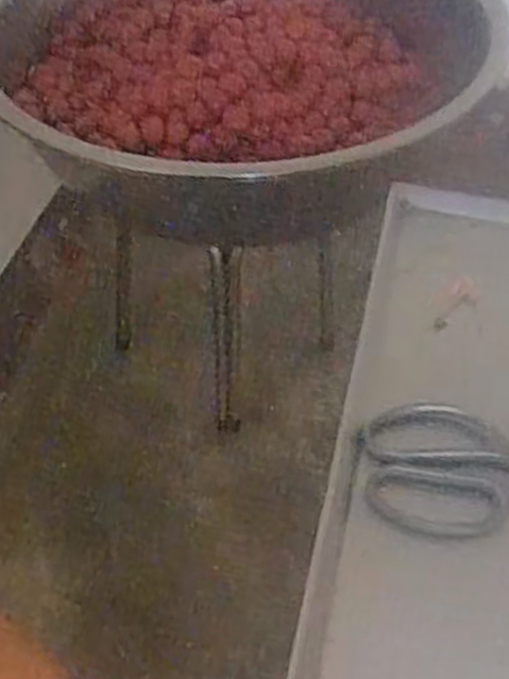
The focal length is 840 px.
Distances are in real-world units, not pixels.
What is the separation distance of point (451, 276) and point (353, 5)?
2.281ft

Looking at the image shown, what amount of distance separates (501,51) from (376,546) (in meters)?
0.803

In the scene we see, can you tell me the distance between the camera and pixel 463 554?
0.530 m

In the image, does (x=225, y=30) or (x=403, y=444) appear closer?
(x=403, y=444)

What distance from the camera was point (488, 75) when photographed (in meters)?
1.095

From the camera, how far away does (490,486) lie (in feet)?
1.787

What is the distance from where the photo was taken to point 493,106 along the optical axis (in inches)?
75.90

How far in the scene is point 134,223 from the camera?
1.136 metres

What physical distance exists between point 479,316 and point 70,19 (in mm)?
826

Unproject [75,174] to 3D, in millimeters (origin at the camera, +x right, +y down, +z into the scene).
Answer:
(-247, -230, 1167)

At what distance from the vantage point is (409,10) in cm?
118.1

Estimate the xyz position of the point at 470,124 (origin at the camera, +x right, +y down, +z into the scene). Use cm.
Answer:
(52.4, -52.1, 200.0)

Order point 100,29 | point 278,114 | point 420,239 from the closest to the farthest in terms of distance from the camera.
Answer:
1. point 420,239
2. point 278,114
3. point 100,29

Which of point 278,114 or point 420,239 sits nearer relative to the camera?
point 420,239

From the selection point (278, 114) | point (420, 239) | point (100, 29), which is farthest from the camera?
point (100, 29)

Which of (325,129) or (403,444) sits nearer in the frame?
(403,444)

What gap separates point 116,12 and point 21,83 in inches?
6.98

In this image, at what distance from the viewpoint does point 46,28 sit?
3.860 ft

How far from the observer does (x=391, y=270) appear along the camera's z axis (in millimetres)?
655

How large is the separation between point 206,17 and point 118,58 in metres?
0.138

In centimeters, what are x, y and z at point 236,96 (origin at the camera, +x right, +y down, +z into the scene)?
(-2.2, -30.8, 105.1)

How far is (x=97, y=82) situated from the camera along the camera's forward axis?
1.150 m

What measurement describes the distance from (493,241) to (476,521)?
252 mm
